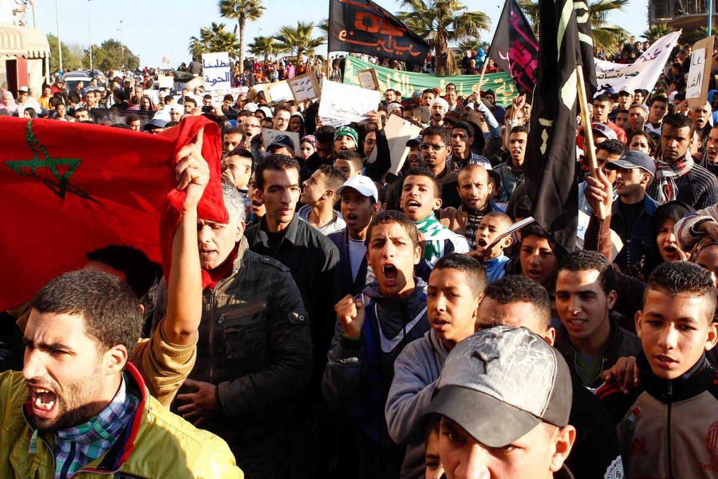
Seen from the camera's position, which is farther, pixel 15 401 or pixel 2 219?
pixel 2 219

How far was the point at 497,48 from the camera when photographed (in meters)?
9.88

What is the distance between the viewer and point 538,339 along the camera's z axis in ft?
6.03

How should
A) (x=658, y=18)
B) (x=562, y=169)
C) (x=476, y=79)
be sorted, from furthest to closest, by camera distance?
(x=658, y=18) → (x=476, y=79) → (x=562, y=169)

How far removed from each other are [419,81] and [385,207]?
34.2 feet

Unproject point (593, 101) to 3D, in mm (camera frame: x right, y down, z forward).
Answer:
(3606, -2118, 10984)

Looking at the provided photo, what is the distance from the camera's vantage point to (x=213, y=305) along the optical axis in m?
3.45

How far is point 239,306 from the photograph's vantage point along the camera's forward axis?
3486 mm

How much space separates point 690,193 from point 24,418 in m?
5.82

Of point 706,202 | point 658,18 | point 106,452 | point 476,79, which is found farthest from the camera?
point 658,18

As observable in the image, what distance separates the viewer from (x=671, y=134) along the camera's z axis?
668cm

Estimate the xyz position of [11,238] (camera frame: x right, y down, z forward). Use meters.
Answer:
(-1.47, 0.00, 3.04)

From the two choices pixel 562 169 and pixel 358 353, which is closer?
pixel 358 353

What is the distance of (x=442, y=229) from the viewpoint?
5.05 meters

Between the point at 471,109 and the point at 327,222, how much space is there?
5056 millimetres

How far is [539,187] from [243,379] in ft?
6.41

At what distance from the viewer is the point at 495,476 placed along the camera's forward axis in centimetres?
167

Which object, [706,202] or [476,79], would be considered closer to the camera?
[706,202]

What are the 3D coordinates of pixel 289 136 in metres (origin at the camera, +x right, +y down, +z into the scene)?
(-0.84, -1.24, 8.67)

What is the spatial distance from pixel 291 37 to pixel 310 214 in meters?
36.0

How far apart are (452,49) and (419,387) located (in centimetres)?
2758

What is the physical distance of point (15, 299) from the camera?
120 inches

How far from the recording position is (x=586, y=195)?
400 cm
